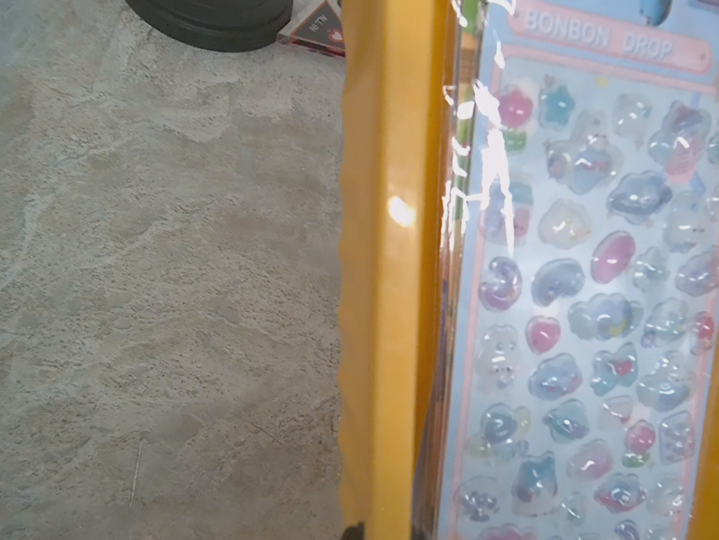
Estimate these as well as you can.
As far as I can tell, pixel (640, 97) is five inches from the camera.
Measured point to point, pixel (640, 97) and pixel (34, 387) are nine inches apart.
In this image, the depth of pixel (266, 428) is roughly eight inches.
Seen from the camera, pixel (154, 499) lies at a depth of seven inches.
